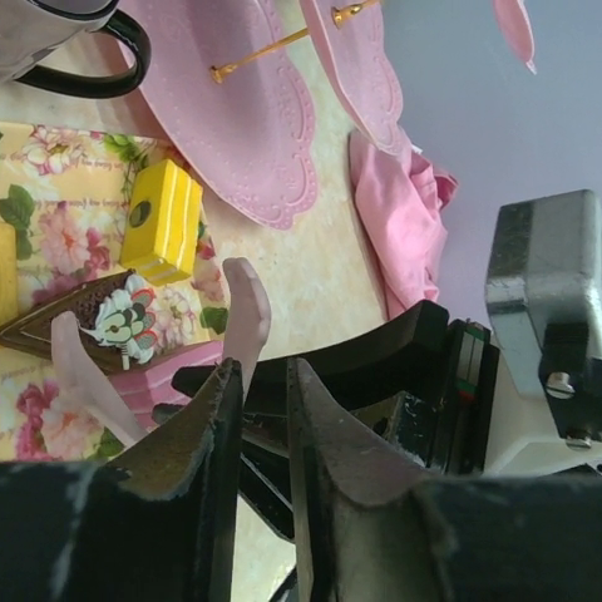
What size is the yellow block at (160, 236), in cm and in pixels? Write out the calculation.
Physical size ≈ 7.1 cm
Opposite edges: (153, 283), (173, 163)
Size in pixels = √((173 - 153)² + (283 - 163)²) = 122 px
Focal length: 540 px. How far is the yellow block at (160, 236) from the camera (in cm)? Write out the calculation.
Depth = focal length · physical size / size in pixels = 540 · 7.1 / 122 = 31.4 cm
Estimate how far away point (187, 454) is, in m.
0.085
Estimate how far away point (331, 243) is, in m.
0.553
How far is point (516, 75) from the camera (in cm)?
69.2
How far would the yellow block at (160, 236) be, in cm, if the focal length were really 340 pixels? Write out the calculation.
Depth = focal length · physical size / size in pixels = 340 · 7.1 / 122 = 19.8 cm
